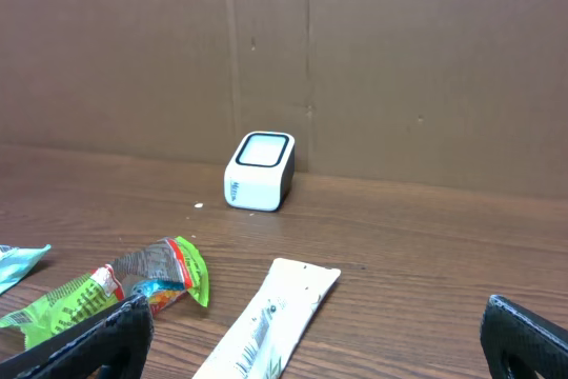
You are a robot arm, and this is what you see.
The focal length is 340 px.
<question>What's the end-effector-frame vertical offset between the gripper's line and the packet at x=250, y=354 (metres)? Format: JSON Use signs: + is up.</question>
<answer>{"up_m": -0.136}</answer>
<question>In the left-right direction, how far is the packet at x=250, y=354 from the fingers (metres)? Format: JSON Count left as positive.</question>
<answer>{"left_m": 0.046}</answer>
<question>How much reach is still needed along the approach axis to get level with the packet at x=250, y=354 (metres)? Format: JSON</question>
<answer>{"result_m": 0.098}</answer>
